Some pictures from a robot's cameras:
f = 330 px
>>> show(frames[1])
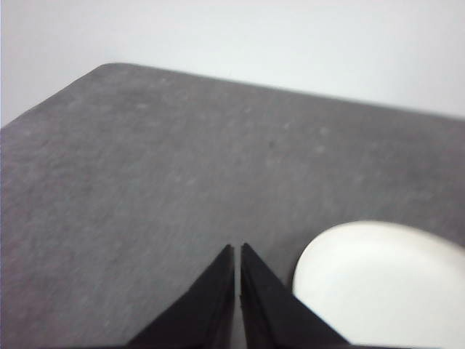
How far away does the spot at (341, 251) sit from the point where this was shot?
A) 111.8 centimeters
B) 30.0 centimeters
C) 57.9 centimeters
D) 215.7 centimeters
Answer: B
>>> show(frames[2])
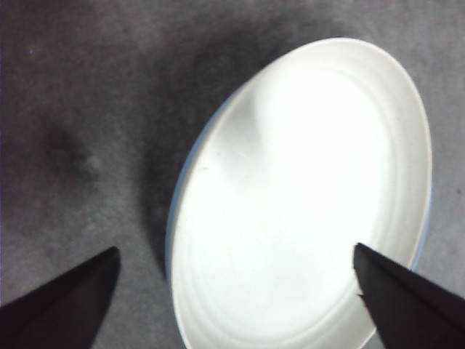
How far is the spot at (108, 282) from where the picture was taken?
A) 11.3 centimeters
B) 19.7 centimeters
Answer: A
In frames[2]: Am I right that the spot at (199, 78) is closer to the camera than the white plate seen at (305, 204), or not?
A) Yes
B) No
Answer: A
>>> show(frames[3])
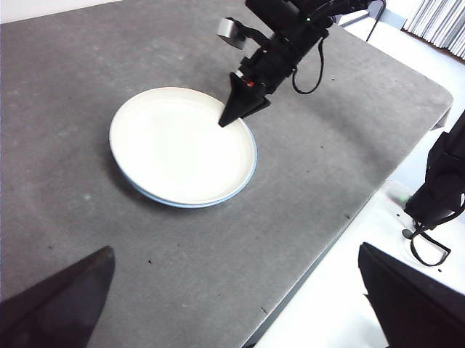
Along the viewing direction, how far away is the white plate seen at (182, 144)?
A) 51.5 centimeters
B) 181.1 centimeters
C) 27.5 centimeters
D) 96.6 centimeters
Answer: A
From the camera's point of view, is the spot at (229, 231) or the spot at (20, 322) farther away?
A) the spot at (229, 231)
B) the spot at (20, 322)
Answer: A
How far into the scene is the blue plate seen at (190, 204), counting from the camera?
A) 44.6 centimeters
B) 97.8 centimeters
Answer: A
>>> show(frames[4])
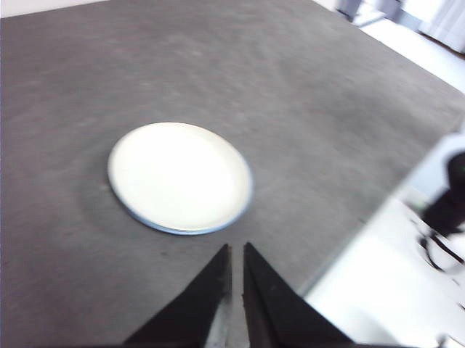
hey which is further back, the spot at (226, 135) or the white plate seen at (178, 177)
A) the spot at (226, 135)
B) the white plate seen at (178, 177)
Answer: A
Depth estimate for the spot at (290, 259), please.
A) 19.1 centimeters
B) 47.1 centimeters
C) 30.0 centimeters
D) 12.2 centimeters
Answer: B
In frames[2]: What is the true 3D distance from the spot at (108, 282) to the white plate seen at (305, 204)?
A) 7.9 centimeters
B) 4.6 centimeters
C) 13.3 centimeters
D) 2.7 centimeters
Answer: C
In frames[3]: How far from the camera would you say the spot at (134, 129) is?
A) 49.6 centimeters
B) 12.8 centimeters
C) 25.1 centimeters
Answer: A
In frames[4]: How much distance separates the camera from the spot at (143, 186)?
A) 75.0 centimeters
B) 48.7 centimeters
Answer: B
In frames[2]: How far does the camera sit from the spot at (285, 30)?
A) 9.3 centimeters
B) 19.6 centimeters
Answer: B
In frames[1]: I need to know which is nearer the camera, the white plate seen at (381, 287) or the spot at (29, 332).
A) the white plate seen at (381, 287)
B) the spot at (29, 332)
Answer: B
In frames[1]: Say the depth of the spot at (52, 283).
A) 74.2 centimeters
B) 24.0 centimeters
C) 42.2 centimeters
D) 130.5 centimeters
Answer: B
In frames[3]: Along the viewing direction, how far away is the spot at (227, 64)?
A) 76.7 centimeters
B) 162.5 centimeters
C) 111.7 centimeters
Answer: A
